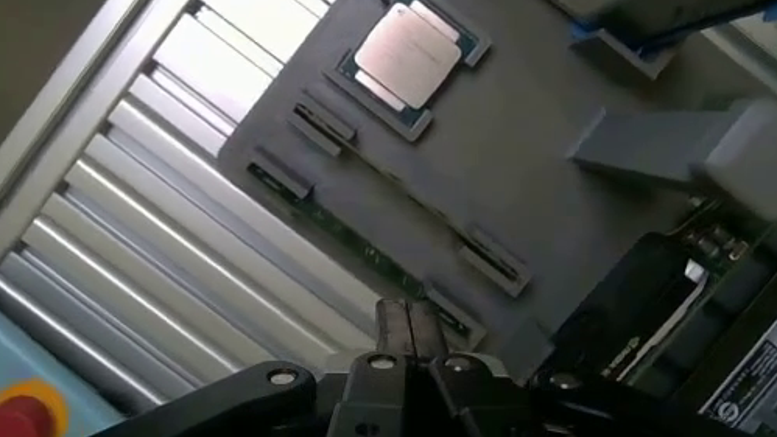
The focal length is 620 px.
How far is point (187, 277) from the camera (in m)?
0.330
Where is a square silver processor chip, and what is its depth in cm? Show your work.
Position in the image: (408, 55)
Endpoints: (377, 26), (445, 78)
Size in the image = √((445 - 377)² + (78 - 26)²) = 86 px
Physical size ≈ 4.2 cm
Distance = focal length × physical size / size in the image = 620 × 4.2 / 86 = 30.3 cm
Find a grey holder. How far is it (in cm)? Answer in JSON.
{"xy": [751, 153], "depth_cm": 17.5}
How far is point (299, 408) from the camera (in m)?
0.101
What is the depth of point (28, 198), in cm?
32.6
